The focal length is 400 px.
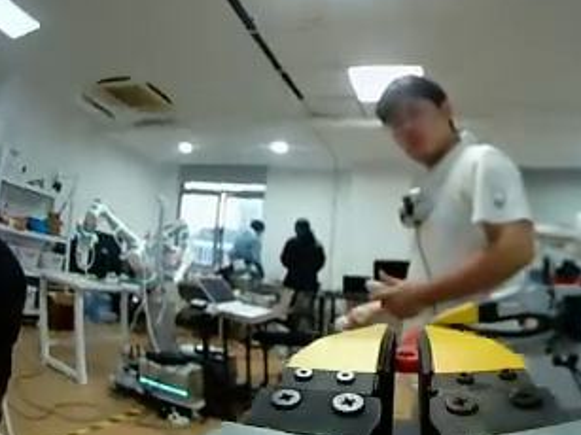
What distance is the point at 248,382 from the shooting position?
2895 millimetres

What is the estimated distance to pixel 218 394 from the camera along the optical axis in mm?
2506

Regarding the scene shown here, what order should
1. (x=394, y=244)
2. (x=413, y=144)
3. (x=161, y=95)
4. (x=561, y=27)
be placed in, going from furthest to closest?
1. (x=394, y=244)
2. (x=161, y=95)
3. (x=561, y=27)
4. (x=413, y=144)

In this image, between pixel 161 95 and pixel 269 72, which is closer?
pixel 269 72

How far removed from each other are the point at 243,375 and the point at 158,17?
284.4cm

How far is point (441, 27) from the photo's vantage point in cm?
228.7

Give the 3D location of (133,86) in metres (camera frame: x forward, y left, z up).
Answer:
(3.711, 1.662, 1.216)

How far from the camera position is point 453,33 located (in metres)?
2.315

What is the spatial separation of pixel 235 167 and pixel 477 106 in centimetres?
328.6

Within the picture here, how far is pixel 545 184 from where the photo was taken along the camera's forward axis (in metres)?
4.214

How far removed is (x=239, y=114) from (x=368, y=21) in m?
2.130

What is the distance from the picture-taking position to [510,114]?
132.96 inches

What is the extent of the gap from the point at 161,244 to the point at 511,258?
2.701m

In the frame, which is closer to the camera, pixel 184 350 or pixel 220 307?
pixel 220 307

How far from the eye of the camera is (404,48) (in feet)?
8.548

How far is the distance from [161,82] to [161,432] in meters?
2.937

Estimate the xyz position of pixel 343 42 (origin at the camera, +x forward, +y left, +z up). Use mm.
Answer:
(2658, -337, 1242)

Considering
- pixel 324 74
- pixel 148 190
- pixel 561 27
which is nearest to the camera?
pixel 561 27

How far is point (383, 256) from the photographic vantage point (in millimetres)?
4761

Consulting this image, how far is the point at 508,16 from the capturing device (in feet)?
6.568

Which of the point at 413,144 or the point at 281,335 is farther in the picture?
the point at 281,335

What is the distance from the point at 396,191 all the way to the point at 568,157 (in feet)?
7.253

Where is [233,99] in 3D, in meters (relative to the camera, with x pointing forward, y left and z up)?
(3.838, 0.597, 1.128)
